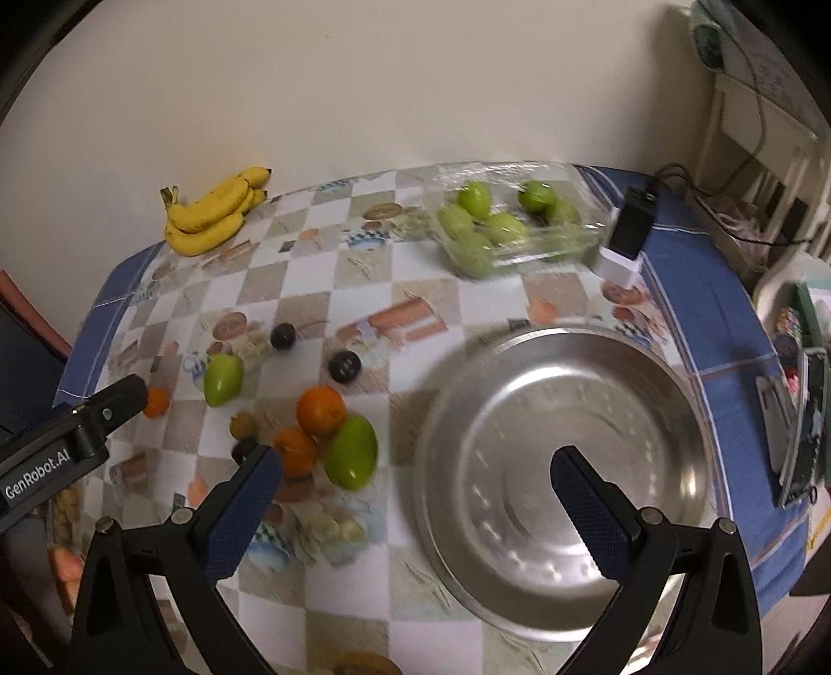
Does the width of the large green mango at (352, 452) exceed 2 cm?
yes
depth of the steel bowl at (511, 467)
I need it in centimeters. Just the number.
22
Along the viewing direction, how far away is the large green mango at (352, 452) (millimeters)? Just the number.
209
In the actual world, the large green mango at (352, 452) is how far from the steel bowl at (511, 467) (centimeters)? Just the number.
12
